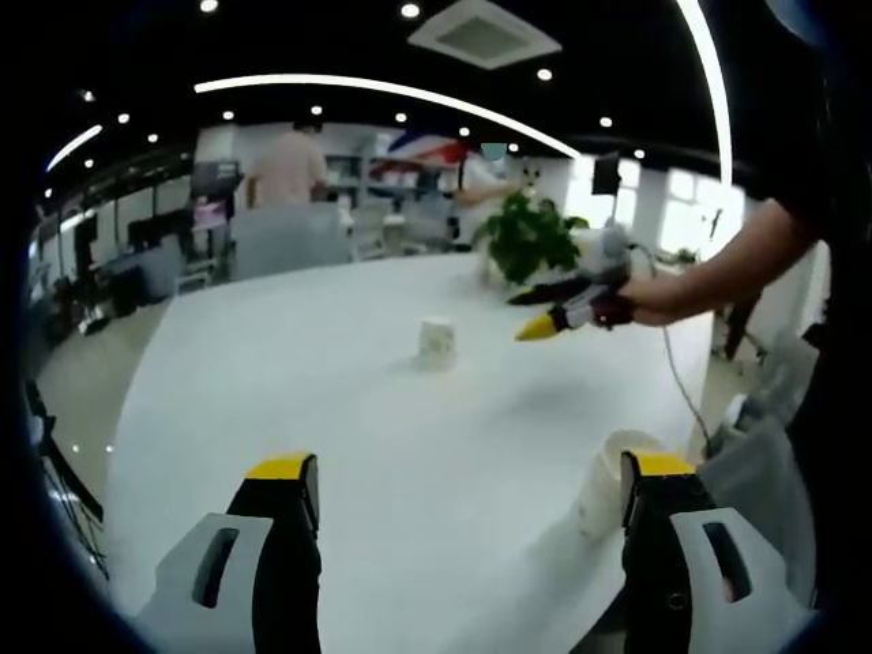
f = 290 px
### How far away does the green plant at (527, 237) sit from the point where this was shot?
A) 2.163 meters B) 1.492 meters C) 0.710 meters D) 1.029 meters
C)

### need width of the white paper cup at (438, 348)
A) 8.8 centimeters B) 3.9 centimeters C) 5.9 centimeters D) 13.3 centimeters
C)

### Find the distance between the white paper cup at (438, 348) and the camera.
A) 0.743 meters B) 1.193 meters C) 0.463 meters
C)

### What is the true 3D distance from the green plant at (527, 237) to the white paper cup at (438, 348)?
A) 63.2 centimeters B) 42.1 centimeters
B)

